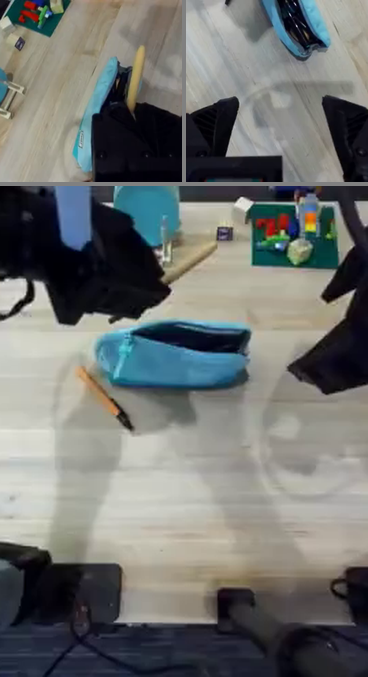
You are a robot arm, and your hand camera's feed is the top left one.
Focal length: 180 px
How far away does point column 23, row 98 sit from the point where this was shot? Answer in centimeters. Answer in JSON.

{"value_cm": 46.1}

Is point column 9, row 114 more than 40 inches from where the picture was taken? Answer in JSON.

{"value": false}

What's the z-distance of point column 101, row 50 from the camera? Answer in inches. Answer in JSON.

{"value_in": 18.4}

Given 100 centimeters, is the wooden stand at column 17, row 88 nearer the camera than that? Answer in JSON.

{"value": true}

